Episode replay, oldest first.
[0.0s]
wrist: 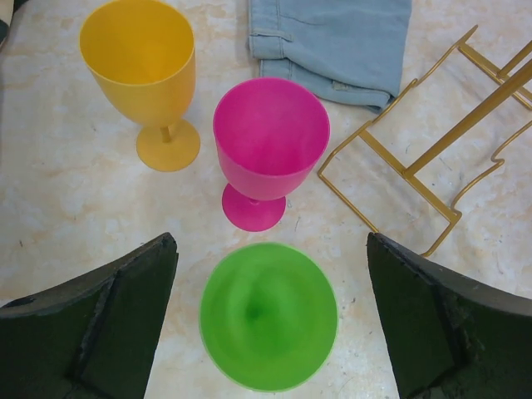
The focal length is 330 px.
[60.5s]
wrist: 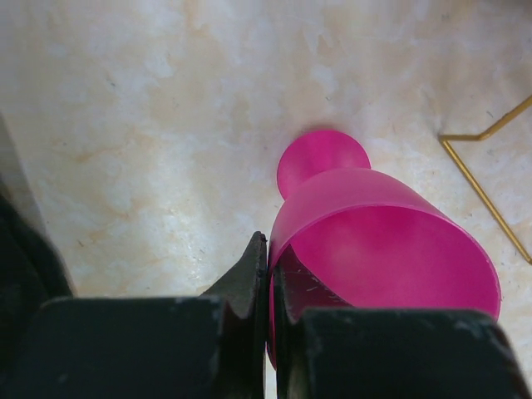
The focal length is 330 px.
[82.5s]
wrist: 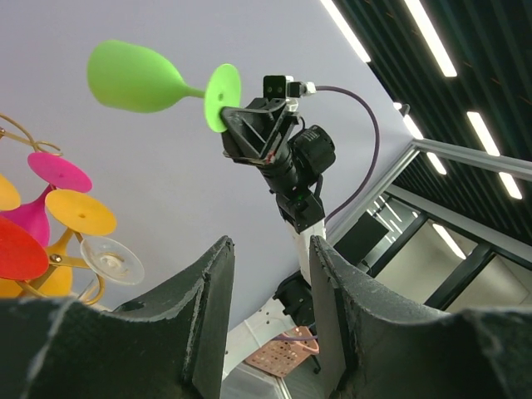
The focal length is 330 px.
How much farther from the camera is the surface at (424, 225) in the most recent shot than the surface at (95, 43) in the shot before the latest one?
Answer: 415.5 cm
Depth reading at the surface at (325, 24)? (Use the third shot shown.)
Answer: 80.7 cm
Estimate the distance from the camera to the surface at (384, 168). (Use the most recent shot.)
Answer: 102.7 cm
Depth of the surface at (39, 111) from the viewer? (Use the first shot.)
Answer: 38.6 cm
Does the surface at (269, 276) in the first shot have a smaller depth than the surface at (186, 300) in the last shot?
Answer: no
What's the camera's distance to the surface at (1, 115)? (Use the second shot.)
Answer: 26.7 cm
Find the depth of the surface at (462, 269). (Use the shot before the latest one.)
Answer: 12.8 cm
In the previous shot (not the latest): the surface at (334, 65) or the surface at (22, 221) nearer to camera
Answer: the surface at (334, 65)
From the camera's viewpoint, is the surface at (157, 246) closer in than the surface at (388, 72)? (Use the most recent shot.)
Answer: yes
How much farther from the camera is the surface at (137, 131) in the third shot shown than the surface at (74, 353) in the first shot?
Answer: 68.0 cm
